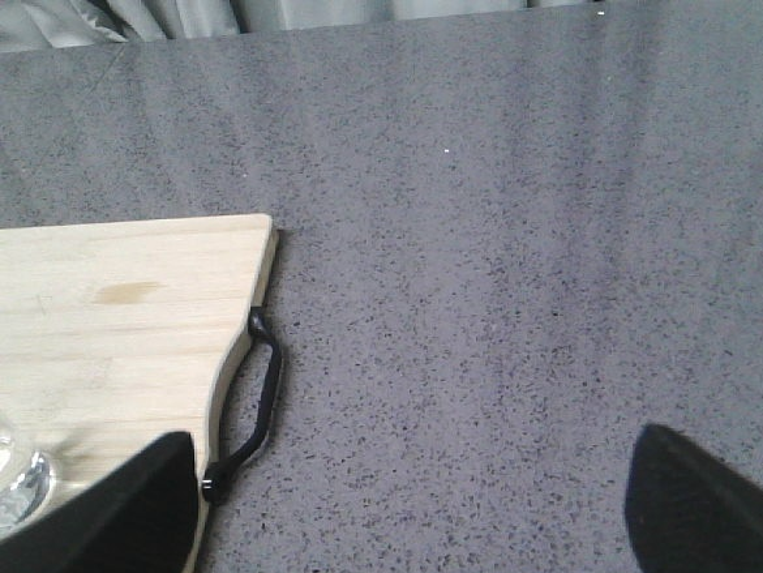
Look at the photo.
The lateral shift required before the jaws line up with the black loop handle is 8.9 cm left.
The forward distance from the fingertips along the approach axis to the black loop handle is 14.7 cm.
